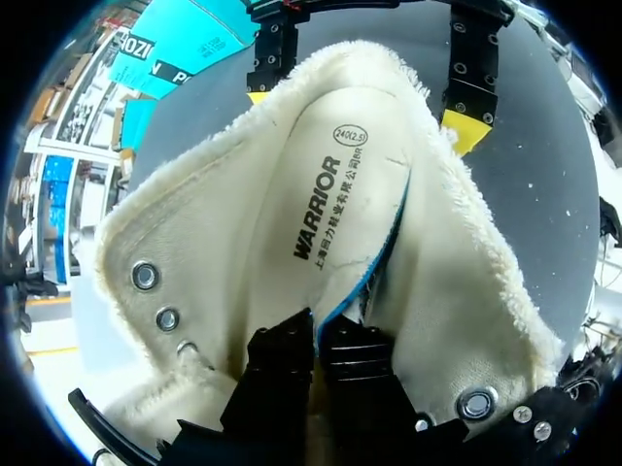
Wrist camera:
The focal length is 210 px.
**Question:** depth from camera for the printed insole at x=340, y=194
Answer in a sentence.
**Answer:** The depth of the printed insole at x=340, y=194 is 9.2 centimeters.

**Question:** Would point x=335, y=238 be more than 4.1 centimeters from the camera in this shot? Reply YES or NO.
**Answer:** YES

**Question:** Which of point x=412, y=201 and point x=328, y=273 is at the front, depth-wise? Answer in a sentence.
**Answer:** Of point x=328, y=273 and point x=412, y=201, the one nearer the lens is point x=412, y=201.

**Question:** which is nearer, point x=155, y=131 or point x=240, y=80
Answer in a sentence.
**Answer:** Looking at point x=155, y=131 and point x=240, y=80, the camera sits closer to point x=240, y=80.

**Question:** camera to point x=298, y=252 distance pls
Answer in a sentence.
**Answer:** The camera depth at point x=298, y=252 is 9.8 centimeters.

**Question:** Taking depth into account, what's the distance between point x=317, y=251 and the printed insole at x=340, y=194? Answer in a sentence.
**Answer:** Going straight from point x=317, y=251 to the printed insole at x=340, y=194 covers 2.9 centimeters.

**Question:** Guess how far point x=317, y=251 is from the lens. Answer in a sentence.
**Answer:** Point x=317, y=251 has a depth from the camera of 9.6 centimeters.

